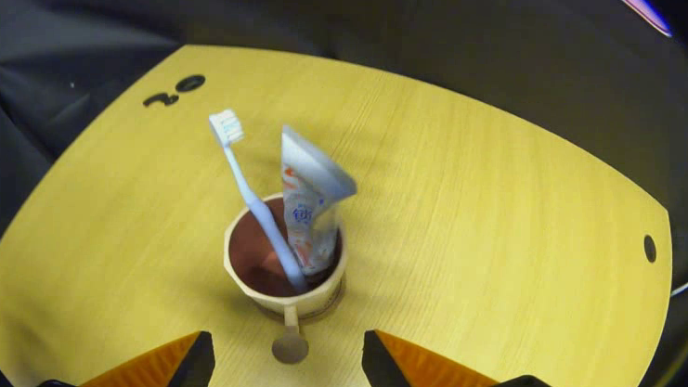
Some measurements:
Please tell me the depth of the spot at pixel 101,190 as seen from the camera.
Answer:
The range from the camera to the spot at pixel 101,190 is 12 in.
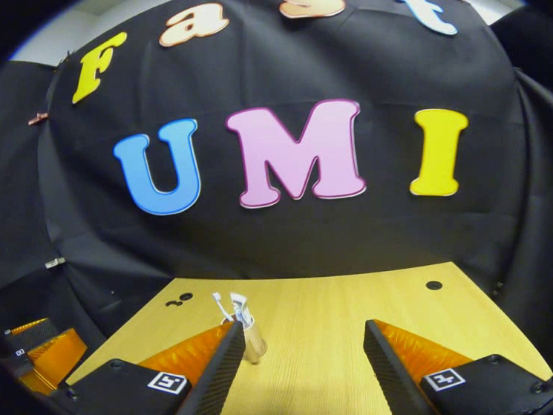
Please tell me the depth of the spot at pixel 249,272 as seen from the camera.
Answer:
The range from the camera to the spot at pixel 249,272 is 33 in.
